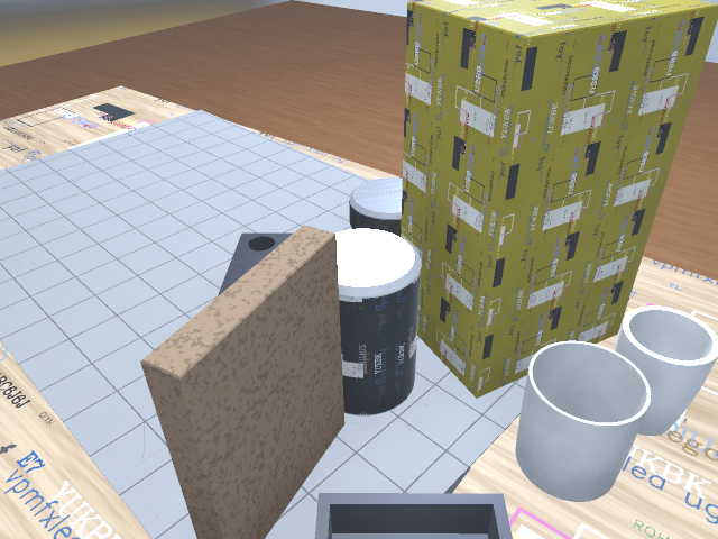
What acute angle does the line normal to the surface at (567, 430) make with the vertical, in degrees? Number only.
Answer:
90
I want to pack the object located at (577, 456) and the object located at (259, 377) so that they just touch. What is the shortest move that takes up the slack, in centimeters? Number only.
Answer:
11
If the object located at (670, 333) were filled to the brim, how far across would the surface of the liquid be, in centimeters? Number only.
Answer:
5
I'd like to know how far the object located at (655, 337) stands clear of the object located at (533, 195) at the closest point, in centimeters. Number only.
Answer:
4
